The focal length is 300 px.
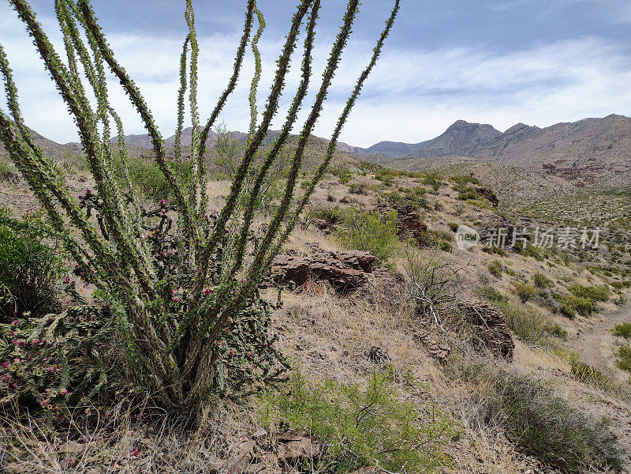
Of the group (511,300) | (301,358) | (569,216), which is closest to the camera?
(301,358)

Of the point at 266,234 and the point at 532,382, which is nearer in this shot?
the point at 266,234

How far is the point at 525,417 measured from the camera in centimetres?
320

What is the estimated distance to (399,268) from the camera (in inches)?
302

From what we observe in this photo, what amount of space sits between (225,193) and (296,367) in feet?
36.1

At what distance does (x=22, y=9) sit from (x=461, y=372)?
4.75 meters

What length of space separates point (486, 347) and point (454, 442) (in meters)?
2.52

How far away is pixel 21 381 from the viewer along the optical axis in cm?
185

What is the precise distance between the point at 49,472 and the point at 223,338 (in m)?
1.12

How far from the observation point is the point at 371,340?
3.92 metres

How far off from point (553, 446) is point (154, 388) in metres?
3.71

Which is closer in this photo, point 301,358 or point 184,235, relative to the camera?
point 184,235

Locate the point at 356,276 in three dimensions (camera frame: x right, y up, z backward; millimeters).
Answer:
(734, -692, -5379)

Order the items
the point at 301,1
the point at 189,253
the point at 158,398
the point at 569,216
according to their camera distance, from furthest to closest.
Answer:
the point at 569,216 > the point at 189,253 > the point at 158,398 > the point at 301,1

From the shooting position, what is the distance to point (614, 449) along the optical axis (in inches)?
123

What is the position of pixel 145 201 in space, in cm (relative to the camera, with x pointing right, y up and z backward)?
(-414, 85, -739)

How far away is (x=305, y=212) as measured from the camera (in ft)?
39.2

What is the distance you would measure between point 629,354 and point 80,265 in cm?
1515

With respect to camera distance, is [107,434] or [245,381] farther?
[245,381]

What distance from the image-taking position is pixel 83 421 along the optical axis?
6.26 ft

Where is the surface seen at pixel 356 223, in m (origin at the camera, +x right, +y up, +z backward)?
(1.15, 0.36, -8.44)

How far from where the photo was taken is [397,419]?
2342mm

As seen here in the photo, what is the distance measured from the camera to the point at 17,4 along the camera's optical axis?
4.36 feet
